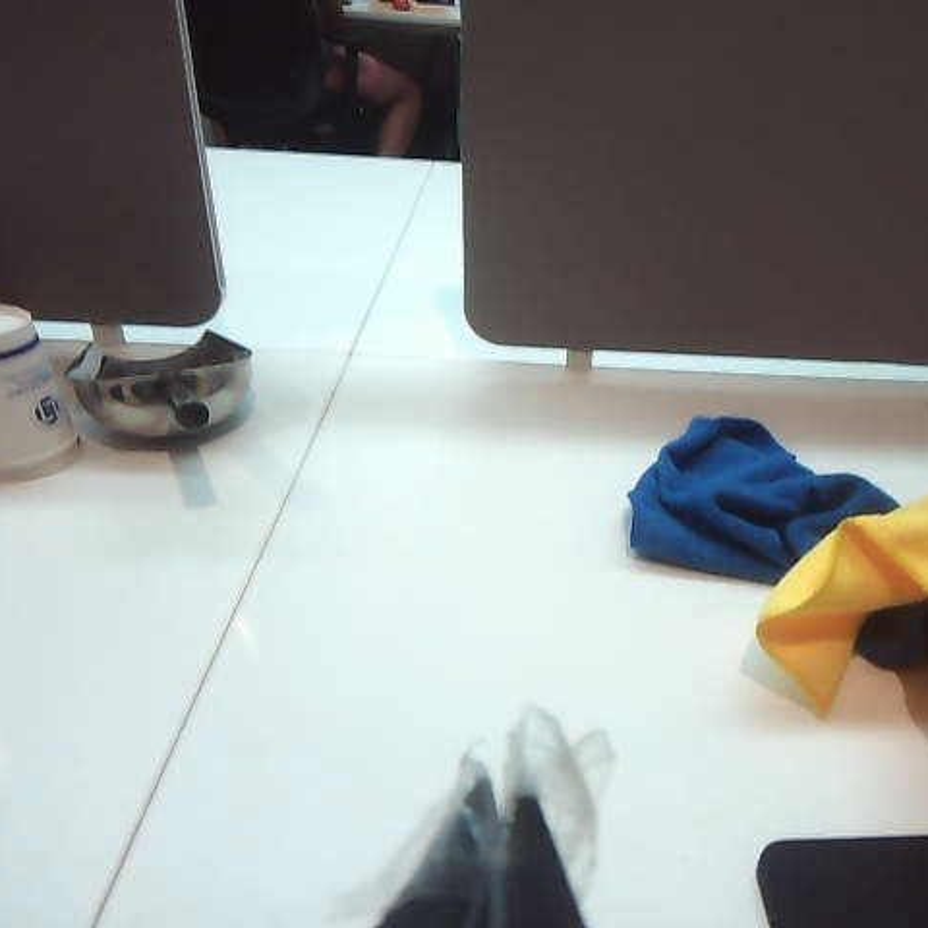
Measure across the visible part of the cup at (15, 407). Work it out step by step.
True span ≈ 11.1 cm
Edge pixels: (5, 306), (22, 477)
Span in pixels = √((22 − 5)² + (477 − 306)²) = 172 px
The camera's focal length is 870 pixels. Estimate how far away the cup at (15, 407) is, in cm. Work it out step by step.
Depth = focal length × true span / span in pixels = 870 × 11.1 / 172 = 56.1 cm
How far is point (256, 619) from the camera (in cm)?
48.0
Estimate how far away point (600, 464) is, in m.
0.642
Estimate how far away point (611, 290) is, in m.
0.732
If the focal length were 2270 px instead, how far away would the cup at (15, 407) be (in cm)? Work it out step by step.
Depth = focal length × true span / span in pixels = 2270 × 11.1 / 172 = 146.5 cm
